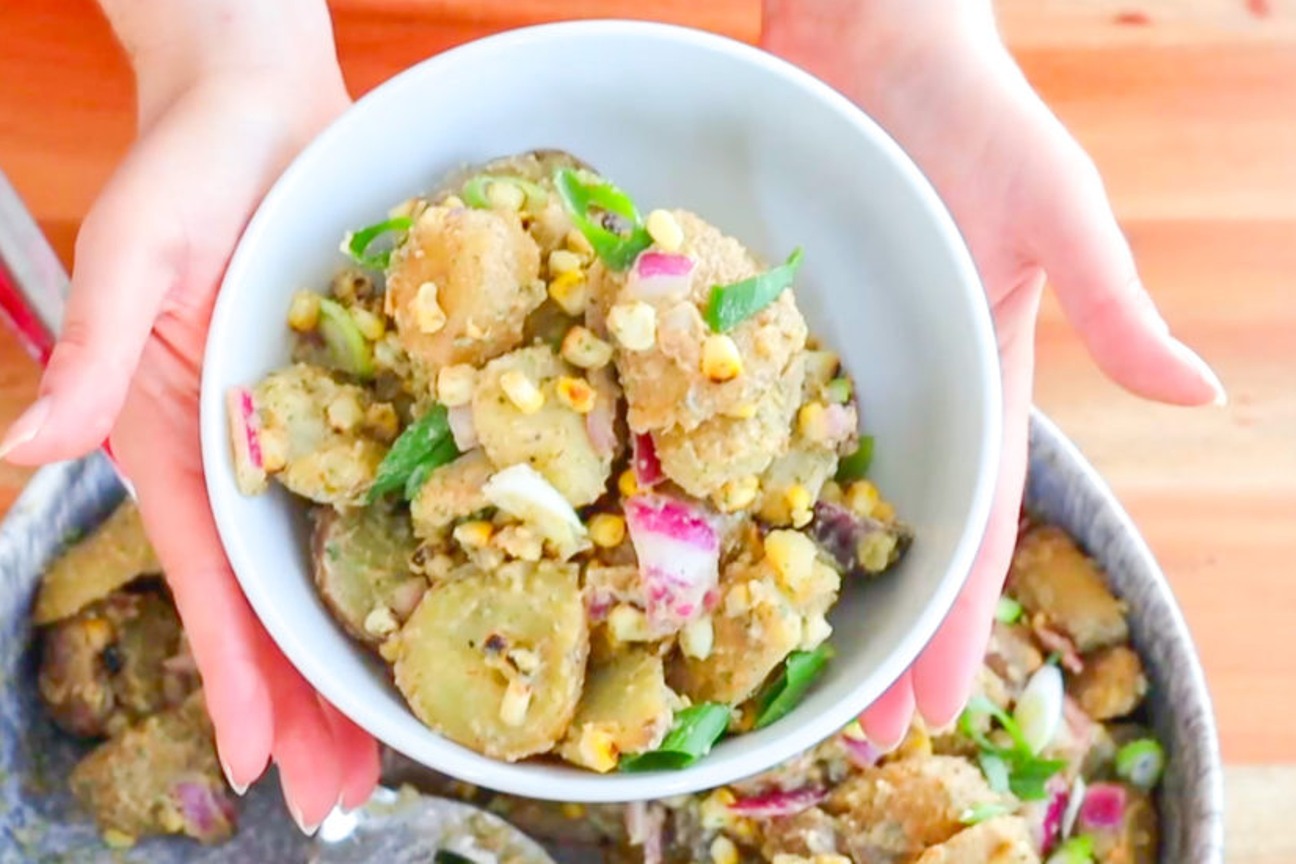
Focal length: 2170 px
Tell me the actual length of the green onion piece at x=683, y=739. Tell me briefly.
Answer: 2.5 centimeters or so.
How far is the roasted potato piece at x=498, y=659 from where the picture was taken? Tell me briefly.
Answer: About 43.5 centimeters.
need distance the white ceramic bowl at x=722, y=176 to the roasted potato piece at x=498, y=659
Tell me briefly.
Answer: roughly 13.7 centimeters
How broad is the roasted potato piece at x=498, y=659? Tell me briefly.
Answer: Approximately 4.3 centimeters.
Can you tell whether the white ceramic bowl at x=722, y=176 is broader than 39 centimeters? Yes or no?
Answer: no
